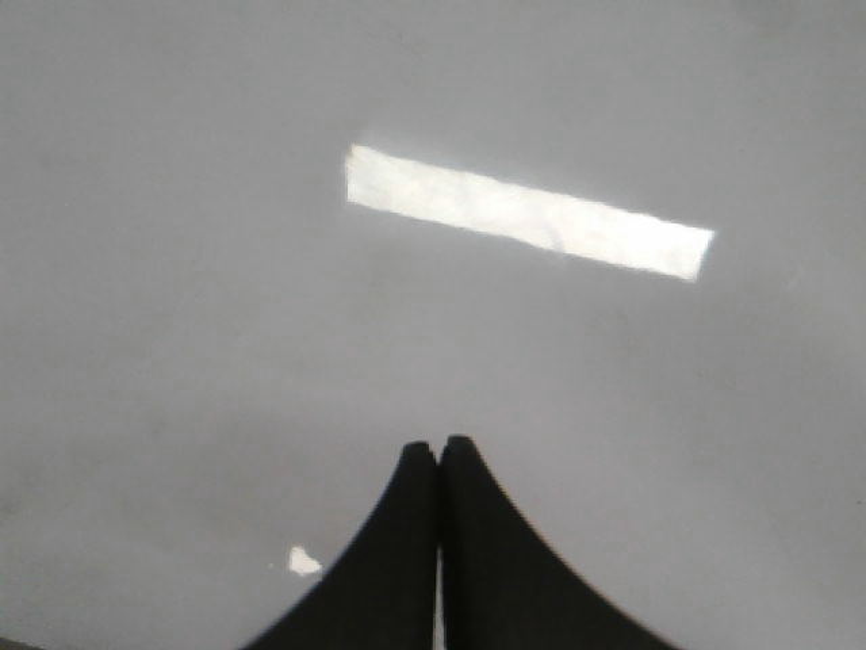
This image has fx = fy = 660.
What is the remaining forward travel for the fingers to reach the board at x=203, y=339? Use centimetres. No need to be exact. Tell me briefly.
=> 9 cm from the fingertips.
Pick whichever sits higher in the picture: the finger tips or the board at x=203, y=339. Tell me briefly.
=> The board at x=203, y=339 is higher in the picture.
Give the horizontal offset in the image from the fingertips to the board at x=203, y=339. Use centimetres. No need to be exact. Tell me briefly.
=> 7 cm left, roughly.
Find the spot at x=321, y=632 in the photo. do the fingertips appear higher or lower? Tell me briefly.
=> In the photo, the fingertips appear higher than the spot at x=321, y=632.
